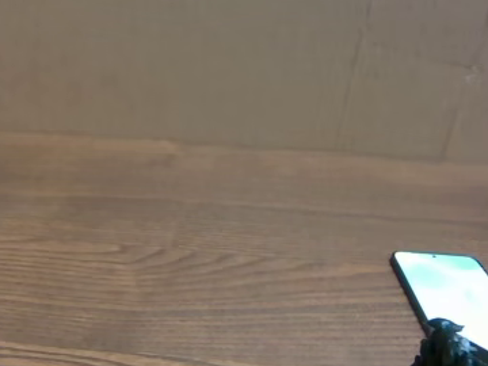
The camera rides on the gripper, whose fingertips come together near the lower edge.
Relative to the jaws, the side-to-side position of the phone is 22.1 centimeters to the right.
